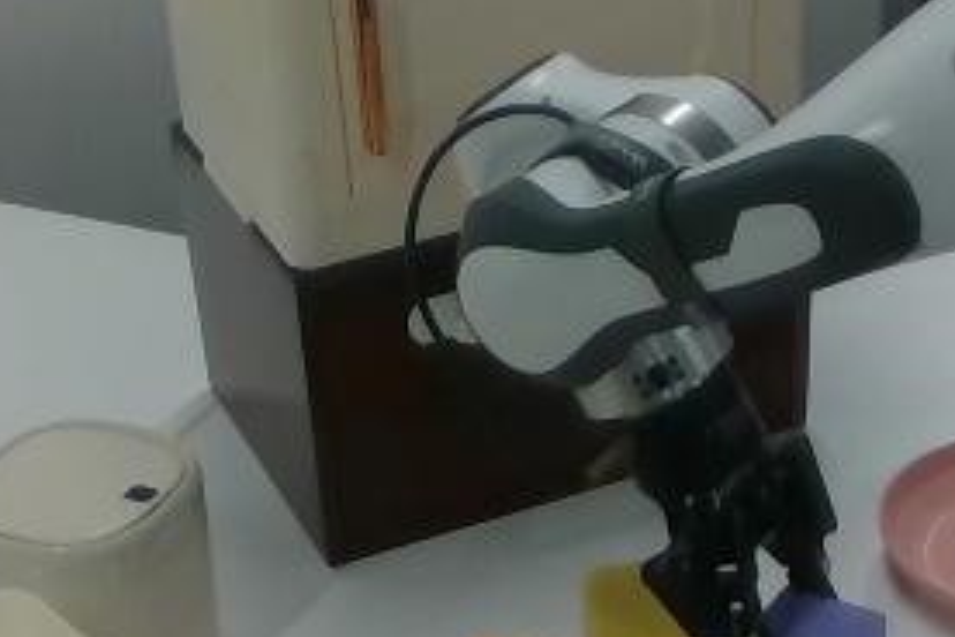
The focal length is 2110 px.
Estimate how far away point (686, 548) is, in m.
1.104
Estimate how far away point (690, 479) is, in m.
1.094
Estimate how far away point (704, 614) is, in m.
1.097
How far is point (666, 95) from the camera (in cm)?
99.3
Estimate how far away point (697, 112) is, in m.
0.981
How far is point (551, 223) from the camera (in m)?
0.922
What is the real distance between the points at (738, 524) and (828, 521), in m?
0.082
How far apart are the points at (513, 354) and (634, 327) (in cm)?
7.0
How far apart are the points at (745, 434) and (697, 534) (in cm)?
5.8
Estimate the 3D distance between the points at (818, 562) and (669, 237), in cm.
34.3
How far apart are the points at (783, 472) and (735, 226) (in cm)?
33.9
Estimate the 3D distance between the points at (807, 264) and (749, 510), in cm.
31.1
